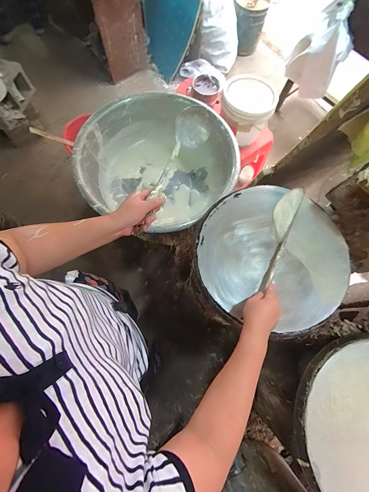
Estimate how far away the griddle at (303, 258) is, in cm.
56.7
